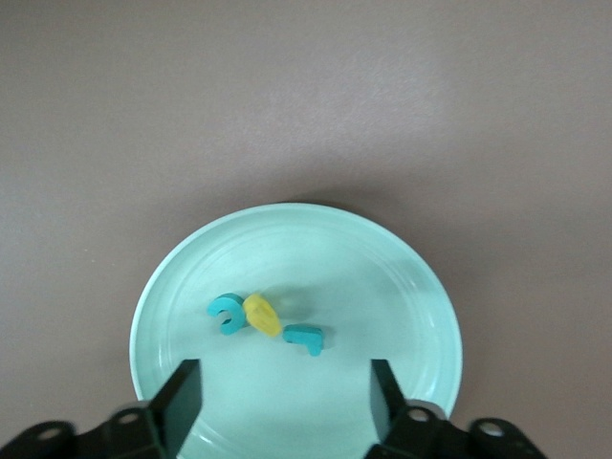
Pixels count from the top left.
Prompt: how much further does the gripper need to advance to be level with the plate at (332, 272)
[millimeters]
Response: Something like 66 millimeters.

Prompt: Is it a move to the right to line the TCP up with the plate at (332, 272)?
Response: yes

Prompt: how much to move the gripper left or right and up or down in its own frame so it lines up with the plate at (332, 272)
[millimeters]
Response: It's 24 millimeters right and 33 millimeters up in the gripper's frame.

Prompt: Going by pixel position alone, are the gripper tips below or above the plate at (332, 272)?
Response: In the image, the gripper tips are below the plate at (332, 272).

